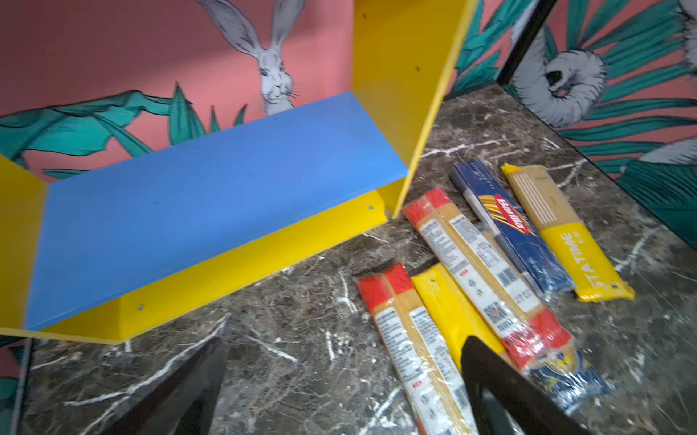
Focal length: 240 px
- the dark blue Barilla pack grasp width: 7.3 cm
